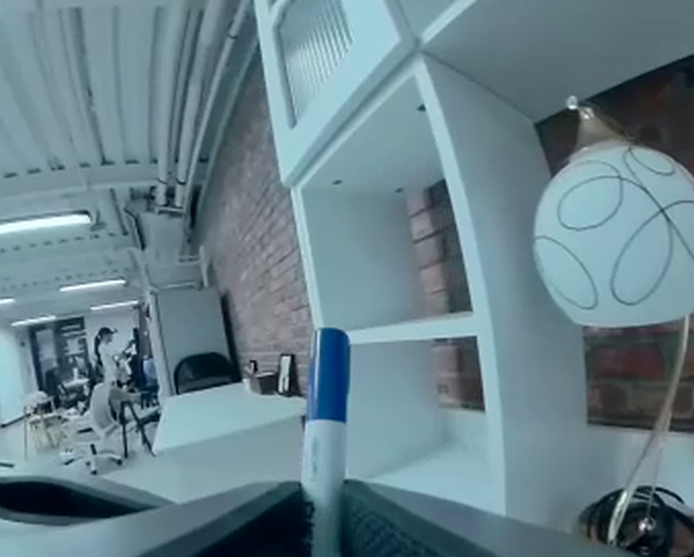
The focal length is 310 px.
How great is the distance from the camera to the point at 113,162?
96.19 inches

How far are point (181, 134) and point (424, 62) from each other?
2.285m

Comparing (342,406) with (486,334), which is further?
(486,334)

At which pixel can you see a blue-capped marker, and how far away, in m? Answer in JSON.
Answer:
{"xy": [324, 496], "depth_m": 0.092}

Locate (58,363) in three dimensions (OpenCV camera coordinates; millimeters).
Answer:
(-3746, 954, 2969)

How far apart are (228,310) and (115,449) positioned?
77.28 inches

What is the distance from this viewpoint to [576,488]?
29.0 centimetres

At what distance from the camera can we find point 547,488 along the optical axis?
244 millimetres

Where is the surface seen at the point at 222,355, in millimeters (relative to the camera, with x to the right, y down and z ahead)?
(-959, 571, 2200)

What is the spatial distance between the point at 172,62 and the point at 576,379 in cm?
198.7

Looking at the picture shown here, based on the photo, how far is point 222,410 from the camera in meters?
1.194

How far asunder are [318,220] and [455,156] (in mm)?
269

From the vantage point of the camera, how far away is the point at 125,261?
3622mm

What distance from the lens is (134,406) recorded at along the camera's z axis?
2.812 metres

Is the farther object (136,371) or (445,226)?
(136,371)

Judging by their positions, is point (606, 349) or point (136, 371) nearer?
point (606, 349)

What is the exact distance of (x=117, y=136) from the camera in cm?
214.8

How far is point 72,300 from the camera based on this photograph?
3.251 meters
